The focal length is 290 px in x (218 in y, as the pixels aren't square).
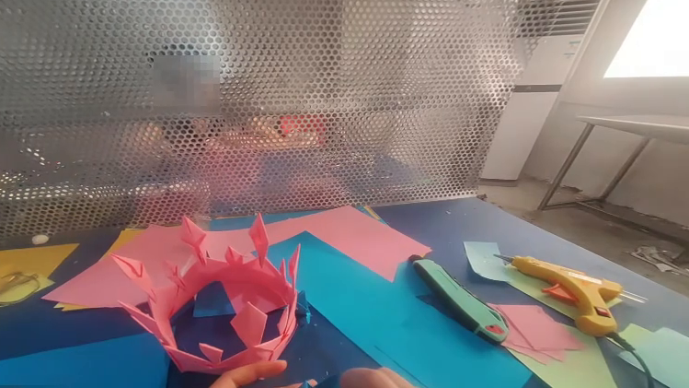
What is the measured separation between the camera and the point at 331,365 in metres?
0.260

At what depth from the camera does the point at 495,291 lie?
377mm

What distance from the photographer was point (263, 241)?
0.289 meters

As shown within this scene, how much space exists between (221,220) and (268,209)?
92 millimetres

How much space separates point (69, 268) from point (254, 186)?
35.8cm

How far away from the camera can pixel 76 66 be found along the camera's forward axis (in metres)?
1.551

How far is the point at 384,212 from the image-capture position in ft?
1.934

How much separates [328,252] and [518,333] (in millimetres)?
244

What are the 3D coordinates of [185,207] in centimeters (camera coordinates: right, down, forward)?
(-31.1, 3.5, 52.7)

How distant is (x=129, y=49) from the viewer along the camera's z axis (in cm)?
145.7

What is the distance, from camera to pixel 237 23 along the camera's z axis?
4.238 ft

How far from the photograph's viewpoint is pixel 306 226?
1.595 ft

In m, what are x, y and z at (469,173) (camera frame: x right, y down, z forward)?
(0.258, -0.055, 0.658)

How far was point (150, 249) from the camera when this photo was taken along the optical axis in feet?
1.417

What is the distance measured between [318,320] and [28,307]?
14.20 inches

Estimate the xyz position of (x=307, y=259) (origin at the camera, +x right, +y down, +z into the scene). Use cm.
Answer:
(-5.5, 12.7, 41.5)
